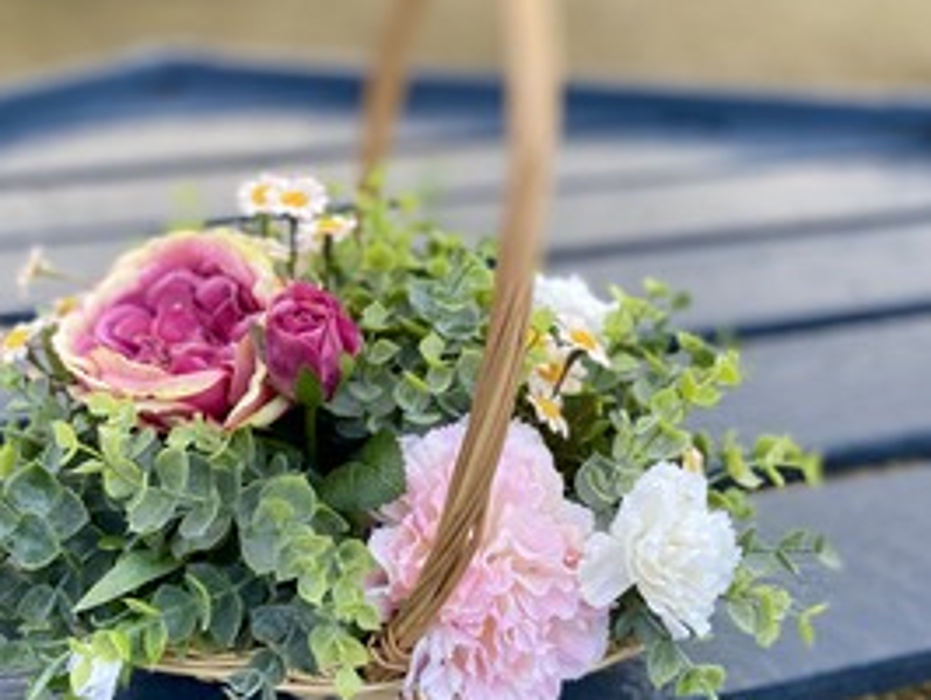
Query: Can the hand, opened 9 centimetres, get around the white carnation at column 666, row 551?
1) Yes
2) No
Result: 1
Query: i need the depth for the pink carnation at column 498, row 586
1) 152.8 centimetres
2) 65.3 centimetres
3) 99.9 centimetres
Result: 2
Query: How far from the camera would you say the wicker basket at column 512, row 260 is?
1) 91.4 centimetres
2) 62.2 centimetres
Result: 2
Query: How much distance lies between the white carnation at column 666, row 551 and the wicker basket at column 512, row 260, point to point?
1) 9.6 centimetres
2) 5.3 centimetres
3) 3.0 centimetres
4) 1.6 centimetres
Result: 1
